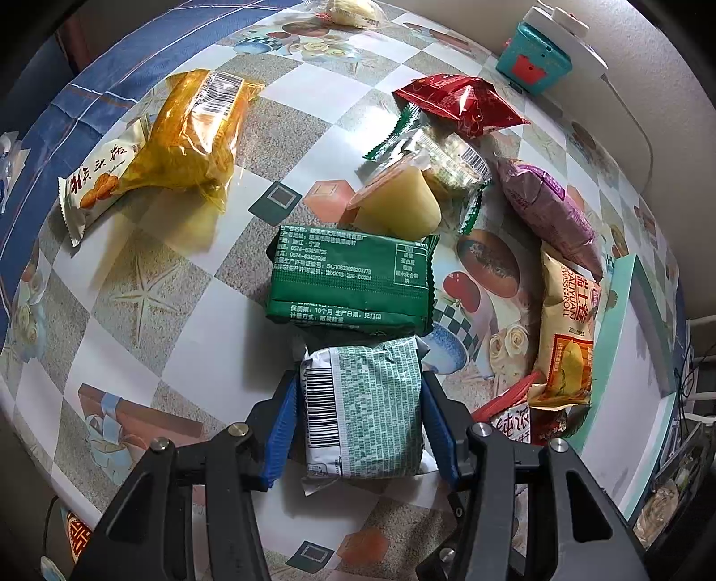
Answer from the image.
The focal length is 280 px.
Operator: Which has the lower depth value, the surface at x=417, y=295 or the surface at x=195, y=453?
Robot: the surface at x=195, y=453
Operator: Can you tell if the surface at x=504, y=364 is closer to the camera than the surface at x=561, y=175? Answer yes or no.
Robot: yes
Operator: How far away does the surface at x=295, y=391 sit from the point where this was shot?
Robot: 10.6 cm
